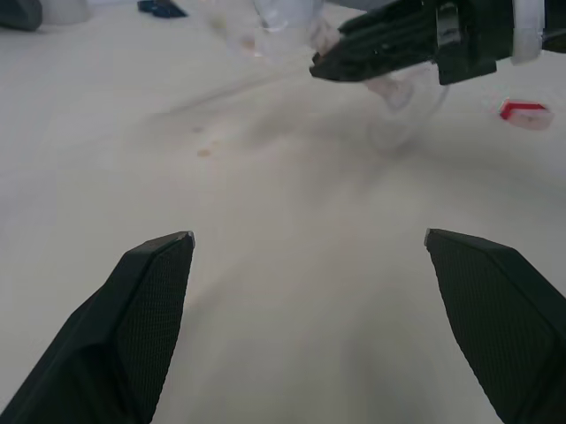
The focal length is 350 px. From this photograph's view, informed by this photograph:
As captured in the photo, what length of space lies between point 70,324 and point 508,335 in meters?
0.082

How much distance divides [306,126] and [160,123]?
0.124 meters

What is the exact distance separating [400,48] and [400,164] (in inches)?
3.98

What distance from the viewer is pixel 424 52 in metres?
0.174

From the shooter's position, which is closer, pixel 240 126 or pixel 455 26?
pixel 455 26

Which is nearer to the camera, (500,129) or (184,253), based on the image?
(184,253)

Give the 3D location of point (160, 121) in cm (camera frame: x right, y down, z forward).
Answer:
(-10.3, -8.2, 29.7)

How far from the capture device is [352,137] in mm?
287

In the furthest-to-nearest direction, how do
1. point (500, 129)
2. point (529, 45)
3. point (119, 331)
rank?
1. point (500, 129)
2. point (529, 45)
3. point (119, 331)

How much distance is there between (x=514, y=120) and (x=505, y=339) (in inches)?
13.21

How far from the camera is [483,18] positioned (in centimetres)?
15.8

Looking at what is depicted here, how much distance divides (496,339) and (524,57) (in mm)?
156

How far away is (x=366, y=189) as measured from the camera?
0.770 ft

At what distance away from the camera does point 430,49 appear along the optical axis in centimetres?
17.2

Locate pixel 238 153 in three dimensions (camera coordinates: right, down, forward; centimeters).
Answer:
(-3.2, -4.8, 26.4)

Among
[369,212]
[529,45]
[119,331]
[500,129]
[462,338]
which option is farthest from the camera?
[500,129]

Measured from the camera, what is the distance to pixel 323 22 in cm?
19.1

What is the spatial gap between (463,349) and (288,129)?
0.238 m

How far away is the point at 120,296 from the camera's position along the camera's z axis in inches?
2.51

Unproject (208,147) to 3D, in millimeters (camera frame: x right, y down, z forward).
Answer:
(-56, -54, 268)

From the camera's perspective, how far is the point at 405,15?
0.536 feet

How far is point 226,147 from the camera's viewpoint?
269 millimetres
